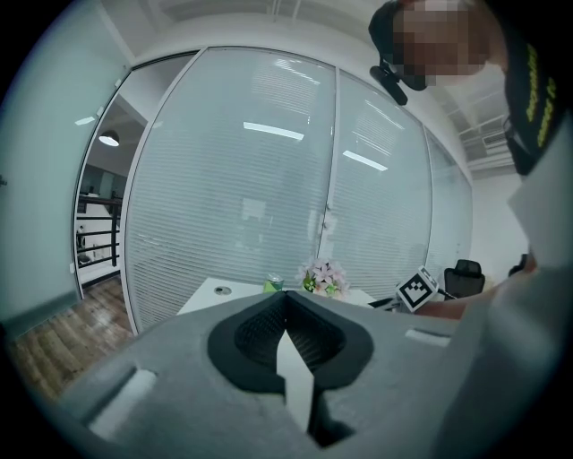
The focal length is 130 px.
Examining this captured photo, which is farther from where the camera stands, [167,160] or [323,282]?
[167,160]

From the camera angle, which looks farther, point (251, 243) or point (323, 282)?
point (251, 243)

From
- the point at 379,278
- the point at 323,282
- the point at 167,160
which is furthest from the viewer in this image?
the point at 379,278

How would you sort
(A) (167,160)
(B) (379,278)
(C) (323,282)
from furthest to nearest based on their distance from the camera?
(B) (379,278), (A) (167,160), (C) (323,282)

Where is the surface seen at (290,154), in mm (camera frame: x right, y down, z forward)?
(21, -364, 634)

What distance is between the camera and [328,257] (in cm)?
68.7

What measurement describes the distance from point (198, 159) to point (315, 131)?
63.4cm

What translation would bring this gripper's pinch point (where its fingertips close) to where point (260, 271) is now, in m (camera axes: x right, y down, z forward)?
(-0.134, 0.160, 0.515)

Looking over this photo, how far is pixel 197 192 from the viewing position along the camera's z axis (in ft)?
1.83

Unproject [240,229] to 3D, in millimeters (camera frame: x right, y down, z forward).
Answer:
(-212, 14, 604)

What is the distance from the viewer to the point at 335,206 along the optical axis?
686mm

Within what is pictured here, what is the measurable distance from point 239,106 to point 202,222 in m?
0.66

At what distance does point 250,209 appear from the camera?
0.61 metres

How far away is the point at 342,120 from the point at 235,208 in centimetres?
82.8

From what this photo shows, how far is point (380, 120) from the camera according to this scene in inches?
29.01

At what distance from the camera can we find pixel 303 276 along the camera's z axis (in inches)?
17.71

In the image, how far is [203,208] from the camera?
56.7 cm

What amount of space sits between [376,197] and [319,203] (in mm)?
396

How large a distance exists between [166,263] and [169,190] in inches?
14.21

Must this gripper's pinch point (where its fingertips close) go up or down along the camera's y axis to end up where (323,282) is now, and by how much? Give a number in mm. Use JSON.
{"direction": "down", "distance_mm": 120}

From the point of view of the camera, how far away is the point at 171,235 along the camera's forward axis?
53.8cm

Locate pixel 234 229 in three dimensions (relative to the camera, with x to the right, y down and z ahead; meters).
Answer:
(-0.240, 0.010, 0.598)

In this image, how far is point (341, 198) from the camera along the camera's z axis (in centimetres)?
69.0

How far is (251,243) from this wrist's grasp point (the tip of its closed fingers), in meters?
0.53

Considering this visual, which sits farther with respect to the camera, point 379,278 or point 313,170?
point 379,278

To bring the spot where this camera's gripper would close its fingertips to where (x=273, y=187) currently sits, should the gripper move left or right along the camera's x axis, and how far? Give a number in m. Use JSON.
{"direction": "left", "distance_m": 0.069}

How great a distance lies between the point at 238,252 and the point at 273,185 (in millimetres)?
357
